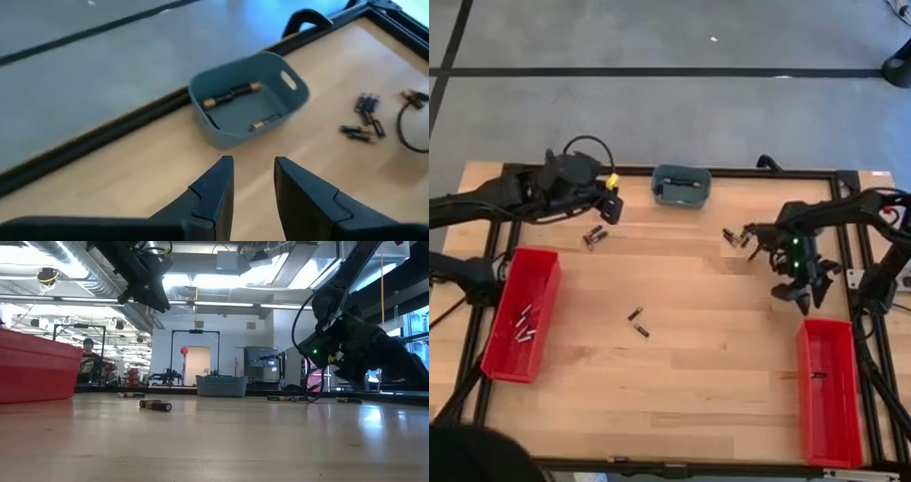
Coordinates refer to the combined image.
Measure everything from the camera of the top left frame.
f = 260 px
Find the depth of the grey-blue dish at 249,102.
=> 40.5 centimetres
How distant is the grey-blue dish at 249,102 from the surface at 353,69?
=> 22.8 centimetres
Checking: how far is the surface at 353,69 from my camera right now?
=> 48.0 centimetres
Nearer to camera: the surface at 245,17, or the surface at 16,55?
=> the surface at 16,55
Which one is farther, camera-wise: the surface at 176,116 or the surface at 88,68?
=> the surface at 88,68
Distance of the surface at 29,102 from the lens?
=> 130.1 centimetres
